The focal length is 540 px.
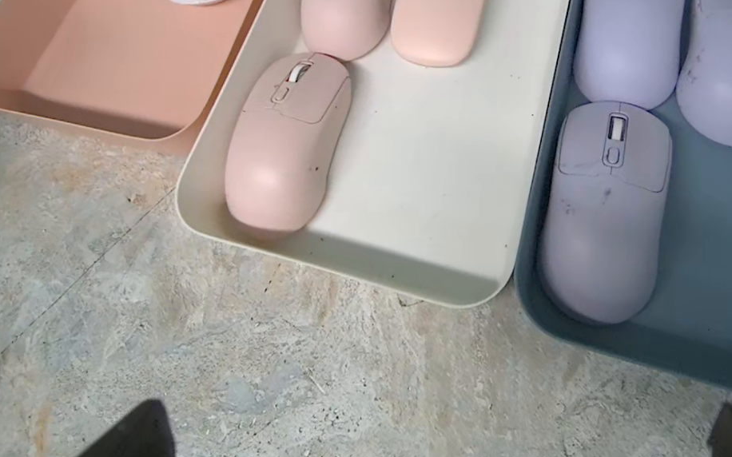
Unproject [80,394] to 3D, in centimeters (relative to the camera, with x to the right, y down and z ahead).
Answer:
(-15.3, 8.0, 33.5)

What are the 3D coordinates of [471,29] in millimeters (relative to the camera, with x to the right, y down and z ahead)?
(68, -117, 321)

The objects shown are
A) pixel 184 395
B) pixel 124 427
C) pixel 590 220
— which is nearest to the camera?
pixel 124 427

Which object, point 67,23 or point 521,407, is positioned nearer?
point 521,407

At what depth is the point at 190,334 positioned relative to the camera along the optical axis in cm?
33.0

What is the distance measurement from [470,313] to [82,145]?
0.921 ft

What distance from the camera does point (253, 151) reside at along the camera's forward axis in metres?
0.312

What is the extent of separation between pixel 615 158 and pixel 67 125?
0.328 m

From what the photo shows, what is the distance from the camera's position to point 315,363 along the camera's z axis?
1.009ft

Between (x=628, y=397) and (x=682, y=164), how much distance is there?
0.121 m

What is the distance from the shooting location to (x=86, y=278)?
0.356 metres

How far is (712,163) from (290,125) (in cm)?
24.0

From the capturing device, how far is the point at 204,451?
30.9 cm

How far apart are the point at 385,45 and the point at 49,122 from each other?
8.63 inches

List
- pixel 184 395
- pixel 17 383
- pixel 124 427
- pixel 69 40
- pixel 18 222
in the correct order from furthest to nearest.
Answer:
pixel 69 40 → pixel 18 222 → pixel 17 383 → pixel 184 395 → pixel 124 427

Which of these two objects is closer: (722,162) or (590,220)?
(590,220)

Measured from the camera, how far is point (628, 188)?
0.252 meters

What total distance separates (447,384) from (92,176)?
0.856ft

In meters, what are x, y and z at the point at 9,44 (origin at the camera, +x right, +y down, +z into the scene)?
(-0.250, -0.124, 0.399)

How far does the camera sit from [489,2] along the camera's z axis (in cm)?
34.1

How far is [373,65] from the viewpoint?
1.146 feet

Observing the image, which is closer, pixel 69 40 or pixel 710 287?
pixel 710 287

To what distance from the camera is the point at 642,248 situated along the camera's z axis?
0.249m
